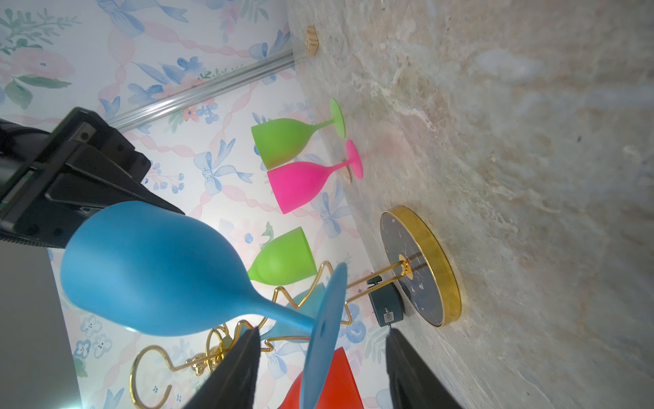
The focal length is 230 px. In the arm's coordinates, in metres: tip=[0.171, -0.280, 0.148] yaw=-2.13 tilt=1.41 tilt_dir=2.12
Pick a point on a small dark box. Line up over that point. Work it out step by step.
Small dark box: pixel (386, 306)
Where the gripper would land: (621, 224)
Error right in the picture ≈ 0.166 m, ignoring height (the point only appears left of the landing spot because of the viewpoint)
Error up in the picture ≈ -0.382 m
Picture right, in the arm's axes = (cos(yaw), sin(yaw)) = (cos(-2.13), sin(-2.13)) = (-0.531, -0.848)
Picture up, in the arm's axes = (-sin(yaw), cos(yaw)) = (0.848, -0.531)
Move = error right * picture right + error up * picture up = 0.166 * (-0.531, -0.848) + (-0.382) * (0.848, -0.531) = (-0.412, 0.062) m
Goal = tip + move = (0.171, -0.280) + (-0.412, 0.062) = (-0.241, -0.218) m
Length of the move = sqrt((-0.412)^2 + 0.062^2) = 0.417 m
Already lined up (within 0.02 m)? 0.417 >= 0.02, so no
